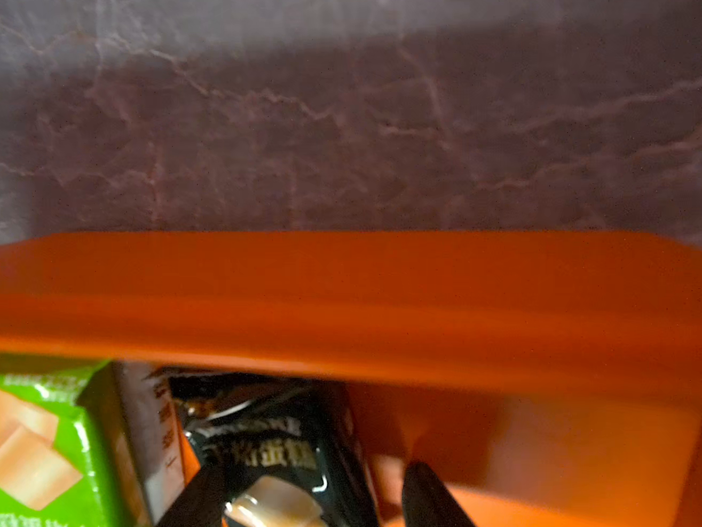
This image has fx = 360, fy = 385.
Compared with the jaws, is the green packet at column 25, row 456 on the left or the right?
left
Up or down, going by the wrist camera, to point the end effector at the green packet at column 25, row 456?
up
